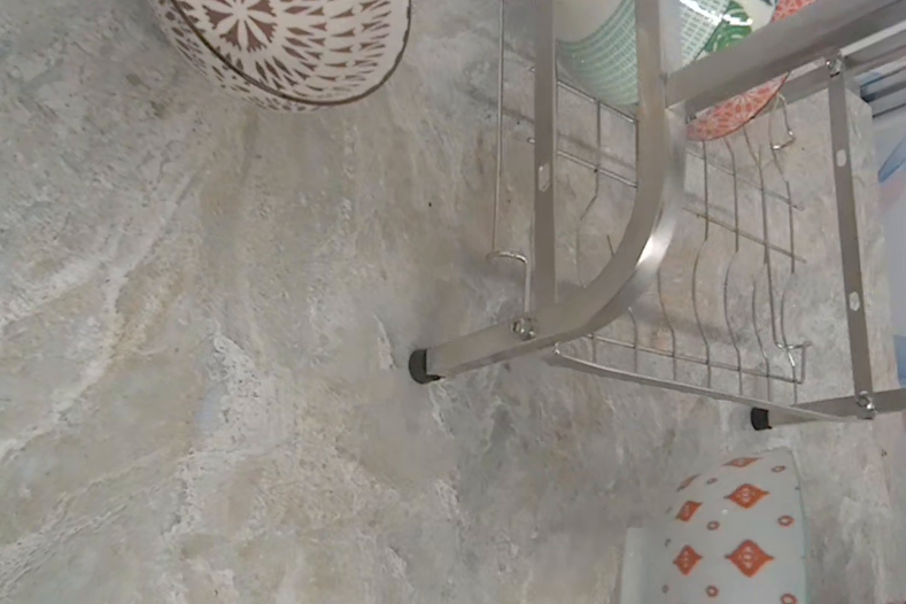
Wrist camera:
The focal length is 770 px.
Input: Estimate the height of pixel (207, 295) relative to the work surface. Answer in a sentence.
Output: Its height is 0.000 m.
